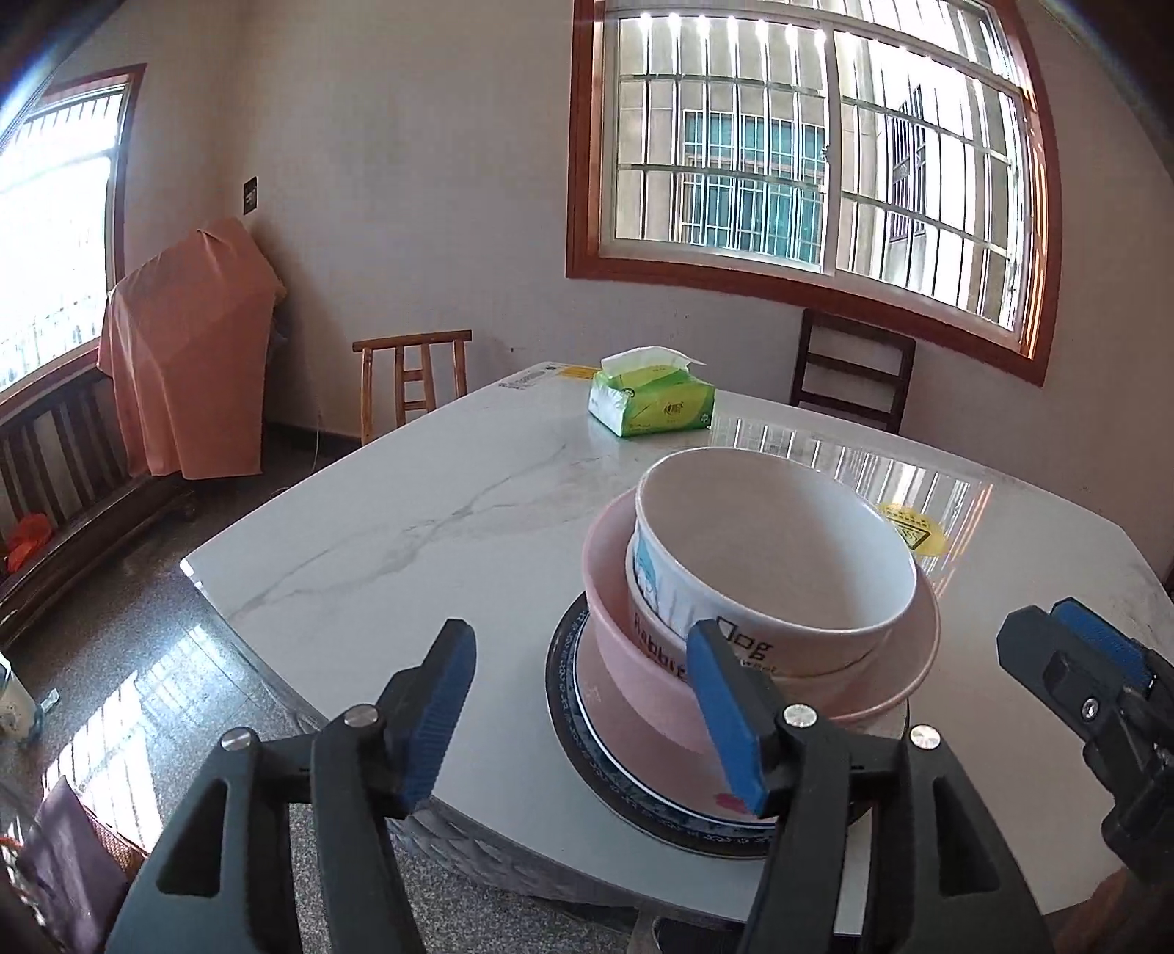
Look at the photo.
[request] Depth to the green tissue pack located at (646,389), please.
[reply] 51.5 centimetres.
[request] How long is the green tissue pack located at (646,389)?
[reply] 15.2 centimetres.
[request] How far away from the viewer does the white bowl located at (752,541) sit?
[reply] 19.4 centimetres.
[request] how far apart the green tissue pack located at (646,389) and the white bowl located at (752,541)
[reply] 35.6 centimetres.
